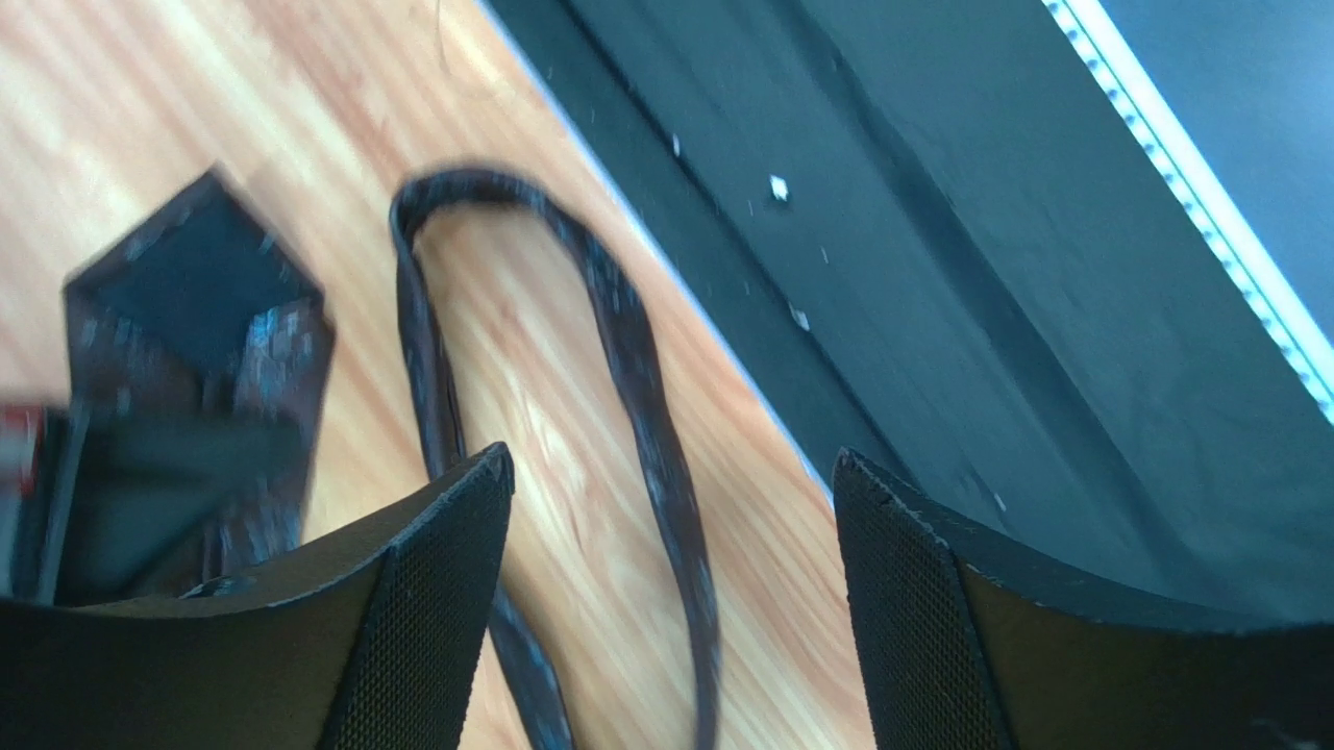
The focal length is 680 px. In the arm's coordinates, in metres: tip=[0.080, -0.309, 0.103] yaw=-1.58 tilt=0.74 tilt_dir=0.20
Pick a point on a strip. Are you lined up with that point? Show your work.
Strip: at (470, 185)
Going straight down, the gripper lands at: (725, 393)
Gap right in the image ≈ -0.095 m
Gap up in the image ≈ 0.074 m
Image right, in the arm's axes = (cos(yaw), sin(yaw)) = (cos(-1.58), sin(-1.58)) = (-0.009, -1.000)
Image up, in the arm's axes = (-sin(yaw), cos(yaw)) = (1.000, -0.009)
Move = gap right × image right + gap up × image up = -0.095 × (-0.009, -1.000) + 0.074 × (1.000, -0.009) = (0.075, 0.094) m
New position = tip + move = (0.080, -0.309) + (0.075, 0.094) = (0.155, -0.215) m
Length of the move = √(0.075² + 0.094²) = 0.120 m
Lined up (within 0.02 m)? 0.120 ≥ 0.02, so no
